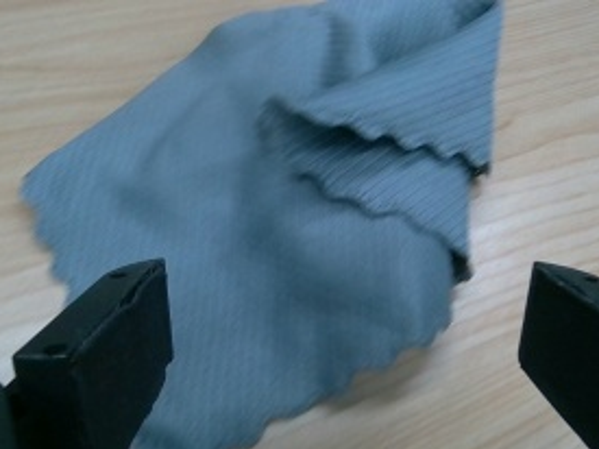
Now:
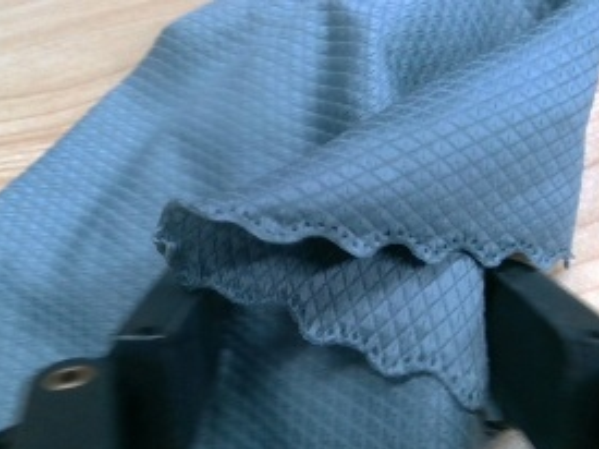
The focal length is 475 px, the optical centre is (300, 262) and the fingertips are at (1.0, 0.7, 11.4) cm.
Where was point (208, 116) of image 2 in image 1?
[247, 77]
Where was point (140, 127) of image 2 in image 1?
[196, 85]
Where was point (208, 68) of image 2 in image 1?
[246, 51]
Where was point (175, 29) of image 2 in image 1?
[220, 29]
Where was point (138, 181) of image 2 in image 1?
[195, 117]
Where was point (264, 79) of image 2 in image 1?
[287, 56]
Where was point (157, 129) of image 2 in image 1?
[210, 86]
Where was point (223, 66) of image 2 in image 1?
[256, 50]
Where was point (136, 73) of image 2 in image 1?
[193, 54]
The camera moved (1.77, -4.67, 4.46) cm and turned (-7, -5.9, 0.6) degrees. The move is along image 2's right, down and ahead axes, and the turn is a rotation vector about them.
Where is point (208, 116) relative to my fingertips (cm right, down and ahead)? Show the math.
Match in image 1: (247, 77)
Lens distortion: small
With the camera's turn undone = (247, 77) rotated by (7, 5.9, -0.6) degrees = (292, 8)
Shift in y = 8 - 116 = -108 px
Pixels from centre = 8 - 262 = -254 px
Depth = (focal length * move down - pixels from centre * move ahead) / shift = (475 * (-4.67) - (-254) * 4.46) / (-108) = (-2218.25 - (-1132.84)) / (-108) = -1085.41 / (-108) = 10.1 cm
Right of the camera = (x - centre x) * depth / focal length = (208 - 300) * 10.1 / 475 = -2.0 cm
Down from the camera = (y - centre y) * depth / focal length = (116 - 262) * 10.1 / 475 = -3.1 cm
From the fingertips = (right, down, depth) - fingertips = (-2.0, -3.1, 10.1) - (1.0, 0.7, 11.4) = (-3.0, -3.8, -1.3) cm
Between the fingers? no
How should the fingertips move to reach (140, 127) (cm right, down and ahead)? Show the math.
Match in image 1: (196, 85)
Lens distortion: small
With the camera's turn undone = (196, 85) rotated by (7, 5.9, -0.6) degrees = (240, 20)
Shift in y = 20 - 127 = -107 px
Pixels from centre = 20 - 262 = -242 px
Depth = (focal length * move down - pixels from centre * move ahead) / shift = (475 * (-4.67) - (-242) * 4.46) / (-107) = (-2218.25 - (-1079.32)) / (-107) = -1138.93 / (-107) = 10.6 cm
Right of the camera = (x - centre x) * depth / focal length = (140 - 300) * 10.6 / 475 = -3.6 cm
Down from the camera = (y - centre y) * depth / focal length = (127 - 262) * 10.6 / 475 = -3.0 cm
From the fingertips = (right, down, depth) - fingertips = (-3.6, -3.0, 10.6) - (1.0, 0.7, 11.4) = (-4.6, -3.7, -0.8) cm
Between the fingers? no
